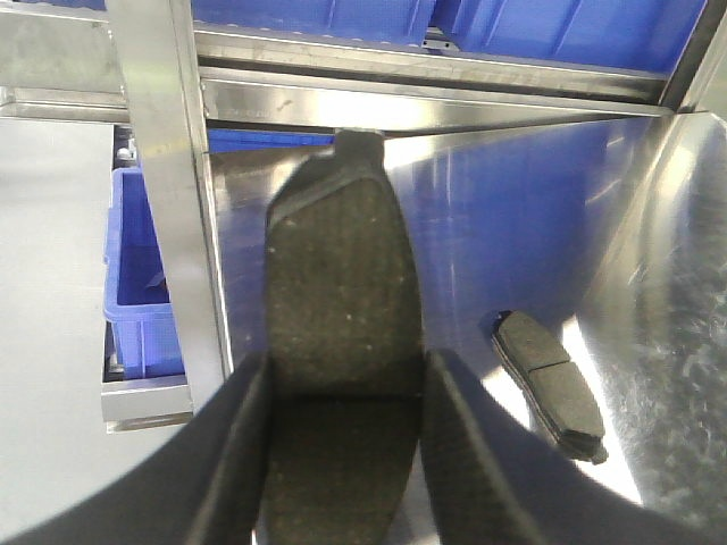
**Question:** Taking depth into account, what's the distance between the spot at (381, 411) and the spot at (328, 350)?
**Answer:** It's about 17 millimetres.

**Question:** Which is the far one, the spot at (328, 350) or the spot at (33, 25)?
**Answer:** I'd go with the spot at (33, 25).

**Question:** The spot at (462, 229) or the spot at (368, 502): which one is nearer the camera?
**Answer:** The spot at (368, 502) is closer.

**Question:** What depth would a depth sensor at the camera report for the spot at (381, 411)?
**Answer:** 114 millimetres or so.

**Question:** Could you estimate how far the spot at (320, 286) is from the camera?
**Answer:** About 109 millimetres from the camera.

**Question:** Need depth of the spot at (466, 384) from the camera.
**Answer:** Close to 98 millimetres.

